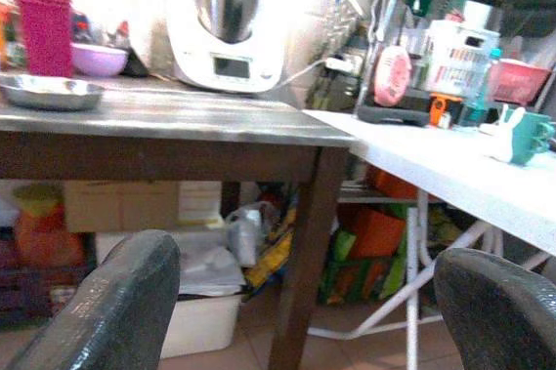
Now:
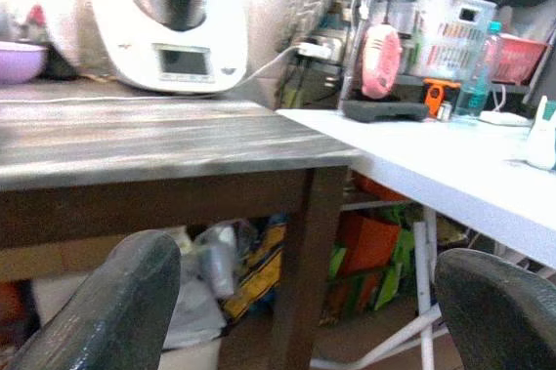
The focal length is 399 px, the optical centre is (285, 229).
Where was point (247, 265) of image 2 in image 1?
[268, 240]
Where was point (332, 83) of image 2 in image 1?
[351, 92]
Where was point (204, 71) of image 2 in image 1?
[247, 76]
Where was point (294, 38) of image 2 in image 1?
[324, 54]
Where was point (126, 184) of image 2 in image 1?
[185, 143]
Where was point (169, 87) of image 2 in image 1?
[218, 86]
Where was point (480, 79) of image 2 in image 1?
[481, 96]
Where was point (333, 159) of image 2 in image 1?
[336, 141]
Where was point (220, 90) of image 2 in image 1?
[258, 91]
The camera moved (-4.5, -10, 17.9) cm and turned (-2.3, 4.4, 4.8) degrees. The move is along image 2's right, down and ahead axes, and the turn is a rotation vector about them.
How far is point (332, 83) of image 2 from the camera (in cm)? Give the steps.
Same point in image 1: (351, 92)
Lens distortion: small
Without the rotation = (351, 92) rotated by (2.3, -4.4, -4.8) degrees = (308, 71)
Shift in x = 308 - 332 = -24 px
Pixels from centre = 308 - 285 = 23 px
Depth = (focal length × move right - pixels from centre × move ahead) / shift = (399 × (-4.5) - 23 × 17.9) / (-24) = (-1795.5 - 411.7) / (-24) = -2207.2 / (-24) = 92.0 cm
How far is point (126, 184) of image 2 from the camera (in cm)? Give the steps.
Same point in image 1: (185, 143)
Lens distortion: small
Without the rotation = (185, 143) rotated by (2.3, -4.4, -4.8) degrees = (143, 134)
Shift in y = 134 - 184 = -50 px
Pixels from centre = 134 - 229 = -95 px
Depth = (focal length × move down - pixels from centre × move ahead) / shift = (399 × (-10) - (-95) × 17.9) / (-50) = (-3990 - (-1700.5)) / (-50) = -2289.5 / (-50) = 45.8 cm
